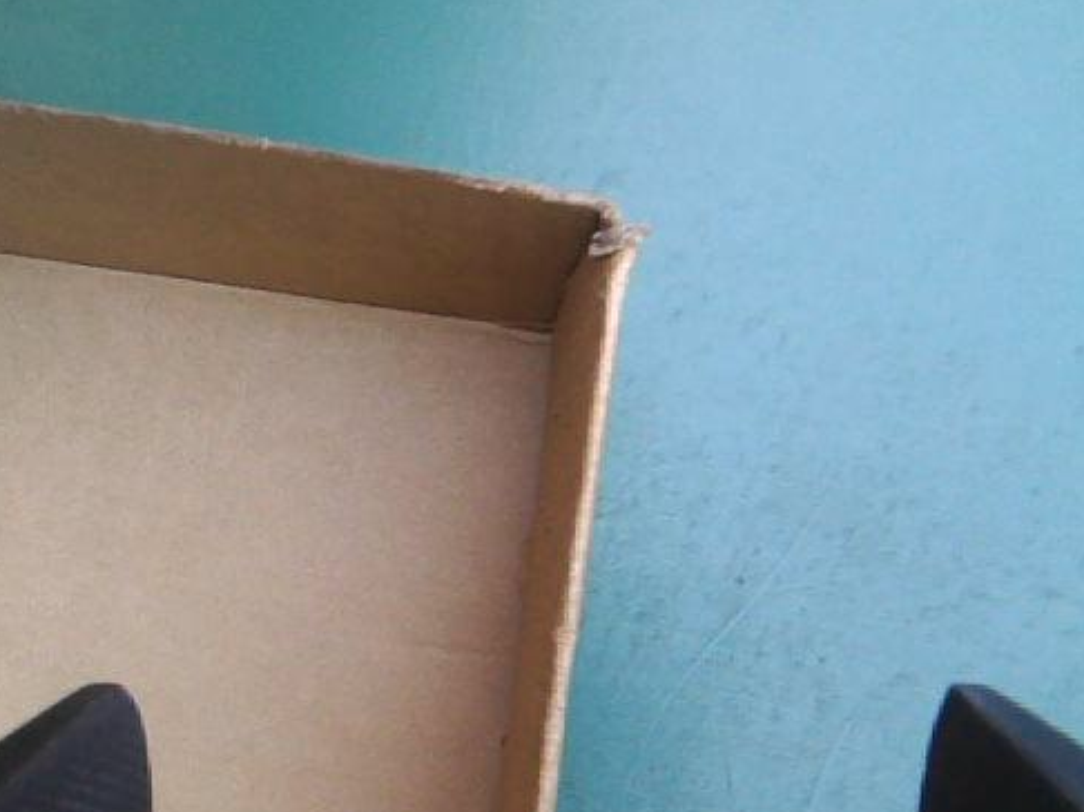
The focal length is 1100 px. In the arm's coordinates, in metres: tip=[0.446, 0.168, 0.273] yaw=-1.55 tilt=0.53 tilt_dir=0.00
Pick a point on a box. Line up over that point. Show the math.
Box: at (213, 422)
Going straight down, the gripper lands at: (514, 702)
Gap right in the image ~ -0.085 m
Gap up in the image ~ 0.075 m
Image right, in the arm's axes = (cos(yaw), sin(yaw)) = (cos(-1.55), sin(-1.55)) = (0.021, -1.000)
Image up, in the arm's axes = (-sin(yaw), cos(yaw)) = (1.000, 0.021)
Move = gap right * image right + gap up * image up = -0.085 * (0.021, -1.000) + 0.075 * (1.000, 0.021) = (0.073, 0.087) m
Goal = tip + move = (0.446, 0.168) + (0.073, 0.087) = (0.519, 0.255) m
Distance to move = sqrt(0.073**2 + 0.087**2) = 0.114 m
Lined up to begin with (within 0.02 m)? 0.114 >= 0.02, so no
